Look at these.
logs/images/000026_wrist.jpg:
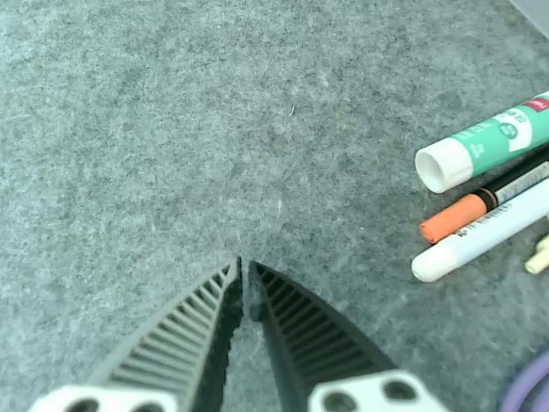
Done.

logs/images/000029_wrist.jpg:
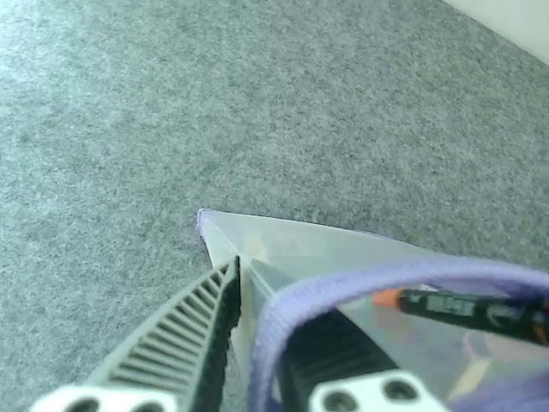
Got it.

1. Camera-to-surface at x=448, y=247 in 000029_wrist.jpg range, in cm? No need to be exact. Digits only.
32
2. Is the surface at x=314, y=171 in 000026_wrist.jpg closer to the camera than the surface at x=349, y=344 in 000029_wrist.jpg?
No
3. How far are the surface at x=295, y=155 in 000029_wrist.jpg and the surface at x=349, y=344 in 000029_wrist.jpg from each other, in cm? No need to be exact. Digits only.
23
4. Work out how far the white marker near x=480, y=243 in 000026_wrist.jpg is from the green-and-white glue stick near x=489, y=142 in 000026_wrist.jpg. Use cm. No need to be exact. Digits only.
4
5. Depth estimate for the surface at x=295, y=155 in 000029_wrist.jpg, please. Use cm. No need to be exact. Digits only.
31
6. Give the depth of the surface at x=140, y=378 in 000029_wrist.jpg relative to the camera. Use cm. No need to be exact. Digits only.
8
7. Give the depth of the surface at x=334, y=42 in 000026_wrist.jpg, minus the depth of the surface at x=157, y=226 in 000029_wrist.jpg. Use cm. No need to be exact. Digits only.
-8
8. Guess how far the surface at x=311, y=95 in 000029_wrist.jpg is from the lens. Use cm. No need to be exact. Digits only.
33
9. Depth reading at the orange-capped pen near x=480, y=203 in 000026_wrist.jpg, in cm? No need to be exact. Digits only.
15
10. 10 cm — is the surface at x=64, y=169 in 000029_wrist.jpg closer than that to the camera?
No
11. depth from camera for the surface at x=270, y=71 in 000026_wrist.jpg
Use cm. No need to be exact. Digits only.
18
